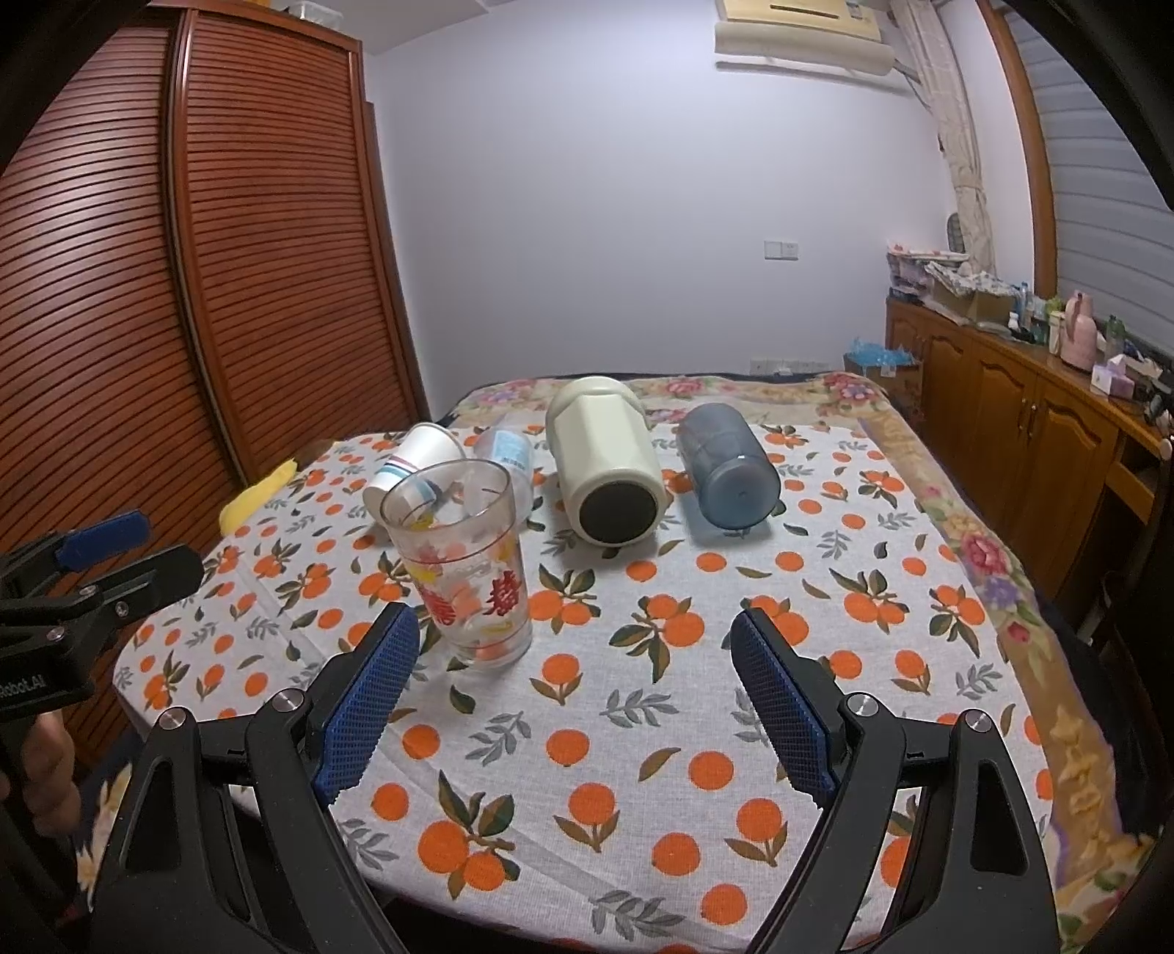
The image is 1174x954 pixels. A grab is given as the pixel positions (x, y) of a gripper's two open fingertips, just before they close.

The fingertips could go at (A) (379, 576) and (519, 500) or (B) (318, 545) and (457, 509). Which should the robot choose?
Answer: A

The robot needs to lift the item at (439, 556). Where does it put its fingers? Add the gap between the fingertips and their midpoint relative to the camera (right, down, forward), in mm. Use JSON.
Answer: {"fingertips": [[380, 563], [539, 514]], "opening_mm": 85, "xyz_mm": [-58, 26, 220]}

